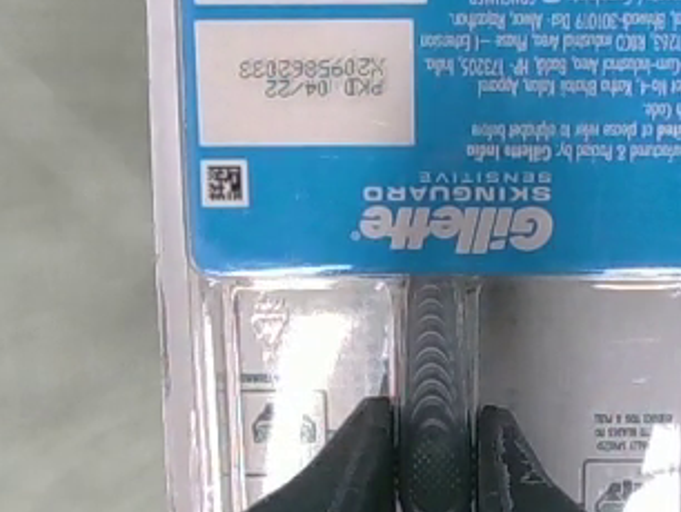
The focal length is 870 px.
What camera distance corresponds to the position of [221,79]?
0.440ft

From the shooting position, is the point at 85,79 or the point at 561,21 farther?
the point at 85,79

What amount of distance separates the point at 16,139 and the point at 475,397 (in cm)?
13.3

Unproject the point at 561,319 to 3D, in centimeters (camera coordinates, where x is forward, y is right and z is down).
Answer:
(14.4, 3.8, 1.1)

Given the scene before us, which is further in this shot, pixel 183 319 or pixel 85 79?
pixel 85 79

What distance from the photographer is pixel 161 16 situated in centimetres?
14.0

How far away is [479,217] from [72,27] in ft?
0.42

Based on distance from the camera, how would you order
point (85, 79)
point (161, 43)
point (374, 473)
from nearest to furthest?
point (374, 473), point (161, 43), point (85, 79)

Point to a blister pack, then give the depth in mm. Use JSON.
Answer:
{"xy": [461, 74], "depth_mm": 128}

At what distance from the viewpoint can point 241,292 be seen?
14.8cm

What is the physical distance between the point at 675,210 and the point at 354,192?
0.05 m

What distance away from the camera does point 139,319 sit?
8.67 inches

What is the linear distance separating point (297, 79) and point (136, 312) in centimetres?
10.6

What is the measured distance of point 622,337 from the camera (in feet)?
0.47

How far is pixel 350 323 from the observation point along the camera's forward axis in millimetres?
147

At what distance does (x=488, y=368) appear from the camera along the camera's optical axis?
14.7 centimetres

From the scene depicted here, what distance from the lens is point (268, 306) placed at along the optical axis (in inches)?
5.85

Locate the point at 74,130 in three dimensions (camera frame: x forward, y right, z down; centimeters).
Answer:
(21.8, -6.1, -2.9)
